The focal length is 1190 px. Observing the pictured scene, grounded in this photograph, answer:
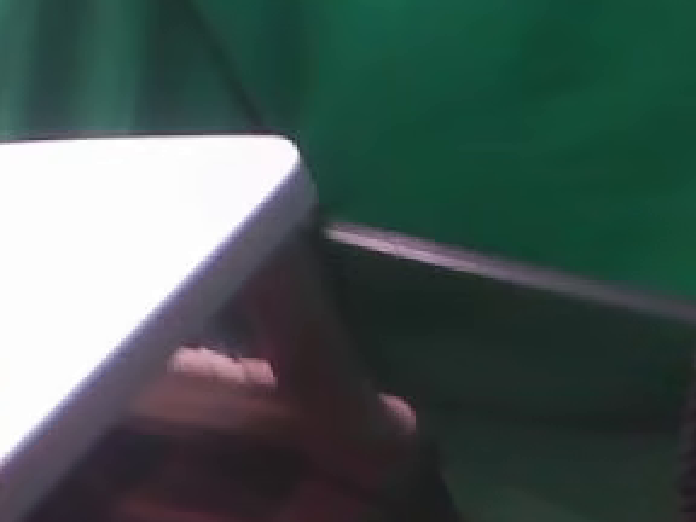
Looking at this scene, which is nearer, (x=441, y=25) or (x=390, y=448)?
(x=390, y=448)

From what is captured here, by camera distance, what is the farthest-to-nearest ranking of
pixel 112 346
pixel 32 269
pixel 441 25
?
pixel 441 25 → pixel 32 269 → pixel 112 346

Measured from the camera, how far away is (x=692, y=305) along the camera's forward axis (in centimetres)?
27.3

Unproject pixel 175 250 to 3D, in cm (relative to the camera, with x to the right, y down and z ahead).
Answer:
(-4.6, -0.3, 31.8)

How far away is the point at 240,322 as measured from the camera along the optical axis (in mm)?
334

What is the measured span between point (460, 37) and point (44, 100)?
202 millimetres

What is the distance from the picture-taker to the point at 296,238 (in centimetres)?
33.2

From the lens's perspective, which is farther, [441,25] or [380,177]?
[380,177]

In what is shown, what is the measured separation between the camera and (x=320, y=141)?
2.001 ft

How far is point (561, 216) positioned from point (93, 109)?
0.769 ft

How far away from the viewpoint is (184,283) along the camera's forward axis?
302 millimetres

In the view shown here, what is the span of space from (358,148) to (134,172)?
23.3 cm

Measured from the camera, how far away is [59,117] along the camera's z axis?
57.0 centimetres

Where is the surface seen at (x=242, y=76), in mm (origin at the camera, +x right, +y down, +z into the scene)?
(-54, -95, 606)

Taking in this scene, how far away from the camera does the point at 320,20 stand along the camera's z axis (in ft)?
1.806

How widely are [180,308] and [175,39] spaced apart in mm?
341

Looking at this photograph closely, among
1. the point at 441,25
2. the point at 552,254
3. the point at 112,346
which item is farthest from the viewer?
the point at 552,254

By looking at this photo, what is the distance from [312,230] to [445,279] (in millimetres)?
45

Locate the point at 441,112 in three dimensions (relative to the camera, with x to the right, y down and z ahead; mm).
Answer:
(44, -70, 555)

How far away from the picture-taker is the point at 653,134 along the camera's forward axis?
0.507 metres

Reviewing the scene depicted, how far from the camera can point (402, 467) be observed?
37.2 centimetres

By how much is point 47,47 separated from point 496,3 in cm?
21.9
